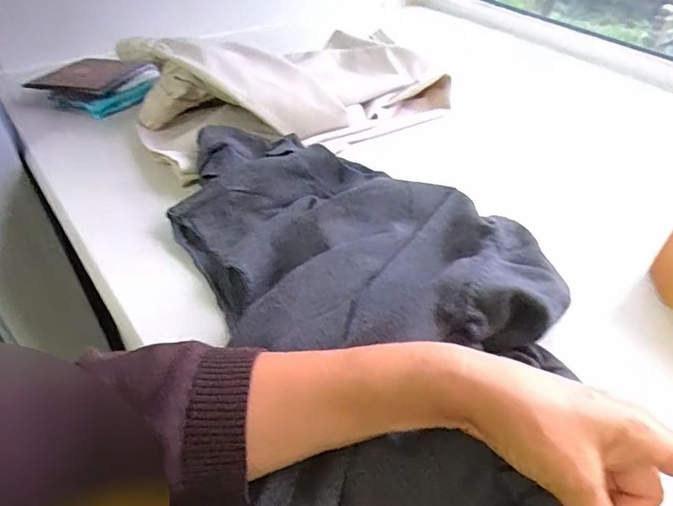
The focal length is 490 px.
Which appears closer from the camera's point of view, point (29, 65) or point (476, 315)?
point (476, 315)

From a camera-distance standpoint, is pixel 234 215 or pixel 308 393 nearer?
pixel 308 393

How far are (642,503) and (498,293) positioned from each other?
136 mm

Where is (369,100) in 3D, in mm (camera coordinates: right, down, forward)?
(43, -201, 651)

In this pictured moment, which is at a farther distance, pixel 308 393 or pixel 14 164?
pixel 14 164

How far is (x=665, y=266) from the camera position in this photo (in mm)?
431

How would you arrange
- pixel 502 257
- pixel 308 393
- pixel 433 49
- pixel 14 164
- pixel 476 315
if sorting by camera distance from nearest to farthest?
1. pixel 308 393
2. pixel 476 315
3. pixel 502 257
4. pixel 14 164
5. pixel 433 49

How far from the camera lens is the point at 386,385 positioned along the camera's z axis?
0.854ft

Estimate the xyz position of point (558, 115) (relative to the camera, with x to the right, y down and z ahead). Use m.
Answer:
(0.323, -0.199, 0.716)

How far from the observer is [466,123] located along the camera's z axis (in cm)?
67.6

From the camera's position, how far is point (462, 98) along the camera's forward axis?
0.67 metres

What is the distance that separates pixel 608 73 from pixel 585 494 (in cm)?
67.2

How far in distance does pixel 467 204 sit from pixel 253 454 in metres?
0.28

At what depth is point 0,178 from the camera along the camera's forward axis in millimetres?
559

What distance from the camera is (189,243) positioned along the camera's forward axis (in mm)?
448

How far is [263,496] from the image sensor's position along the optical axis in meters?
0.28

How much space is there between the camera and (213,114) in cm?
61.0

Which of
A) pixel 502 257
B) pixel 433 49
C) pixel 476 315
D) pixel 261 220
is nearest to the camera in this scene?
pixel 476 315

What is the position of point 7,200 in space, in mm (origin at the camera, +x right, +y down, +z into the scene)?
(-384, -61, 576)

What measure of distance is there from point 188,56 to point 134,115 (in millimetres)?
110

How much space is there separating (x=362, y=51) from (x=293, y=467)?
0.56m

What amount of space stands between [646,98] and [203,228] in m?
0.66

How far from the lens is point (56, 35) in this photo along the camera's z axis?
0.65m
